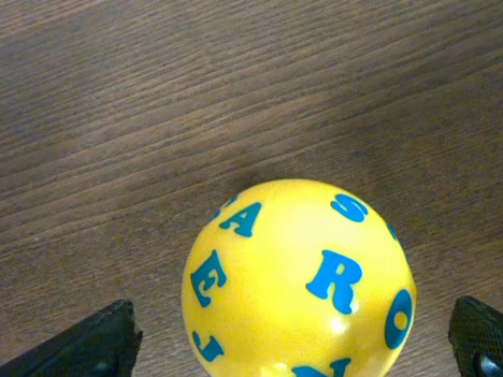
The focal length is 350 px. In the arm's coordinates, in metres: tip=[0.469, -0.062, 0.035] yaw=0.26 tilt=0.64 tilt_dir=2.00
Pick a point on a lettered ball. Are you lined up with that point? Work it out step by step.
Lettered ball: at (300, 288)
Where the gripper would land, going straight down: (294, 317)
Offset right in the image: about 0.002 m
Offset up in the image: about 0.009 m
Image right, in the arm's axes = (cos(yaw), sin(yaw)) = (cos(0.26), sin(0.26)) = (0.966, 0.257)
Image up, in the arm's axes = (-sin(yaw), cos(yaw)) = (-0.257, 0.966)
Move = offset right * image right + offset up * image up = 0.002 * (0.966, 0.257) + 0.009 * (-0.257, 0.966) = (0.000, 0.009) m
Target = tip + move = (0.469, -0.062) + (0.000, 0.009) = (0.469, -0.053) m
Distance to move = sqrt(0.000^2 + 0.009^2) = 0.009 m
Lined up (within 0.02 m)? 0.009 < 0.02, so yes
